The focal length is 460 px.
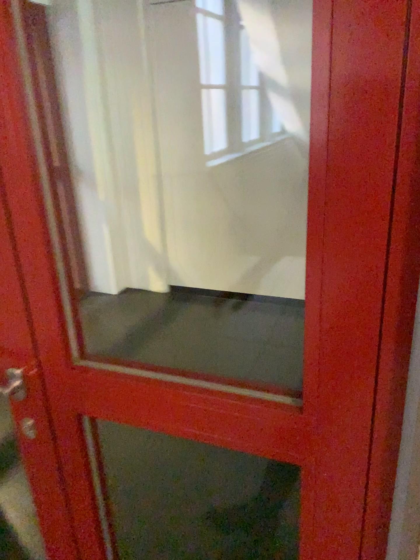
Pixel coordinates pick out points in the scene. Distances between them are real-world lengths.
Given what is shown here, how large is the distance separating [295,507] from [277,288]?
184 cm

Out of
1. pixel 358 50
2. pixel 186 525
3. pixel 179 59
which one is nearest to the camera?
pixel 358 50

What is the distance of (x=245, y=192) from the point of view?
343 centimetres

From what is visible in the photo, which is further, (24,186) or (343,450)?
(24,186)

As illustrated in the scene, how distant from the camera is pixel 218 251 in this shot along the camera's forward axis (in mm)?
3680

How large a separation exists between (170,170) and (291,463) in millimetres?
3113

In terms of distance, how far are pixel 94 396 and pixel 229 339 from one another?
2351 millimetres

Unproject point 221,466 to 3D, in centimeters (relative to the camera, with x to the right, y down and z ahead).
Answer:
(5, 85, 206)

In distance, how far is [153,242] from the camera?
152 inches

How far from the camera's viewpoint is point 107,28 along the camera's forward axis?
3.34 m

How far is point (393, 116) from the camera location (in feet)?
1.57

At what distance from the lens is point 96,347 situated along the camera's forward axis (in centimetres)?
312

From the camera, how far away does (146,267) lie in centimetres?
396

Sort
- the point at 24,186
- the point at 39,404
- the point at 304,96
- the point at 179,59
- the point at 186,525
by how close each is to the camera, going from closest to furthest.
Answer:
1. the point at 24,186
2. the point at 39,404
3. the point at 186,525
4. the point at 304,96
5. the point at 179,59

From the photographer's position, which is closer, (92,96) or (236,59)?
(236,59)

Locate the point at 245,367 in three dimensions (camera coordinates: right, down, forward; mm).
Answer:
(213, 555, 2752)

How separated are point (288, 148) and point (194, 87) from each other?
0.80m

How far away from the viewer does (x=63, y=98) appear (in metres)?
3.45

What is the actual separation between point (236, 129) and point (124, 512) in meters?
2.49

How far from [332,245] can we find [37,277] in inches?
18.6

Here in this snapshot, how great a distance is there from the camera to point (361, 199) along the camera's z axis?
0.52 metres

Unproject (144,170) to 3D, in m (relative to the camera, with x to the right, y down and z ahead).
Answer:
(-0.51, -0.81, 3.66)
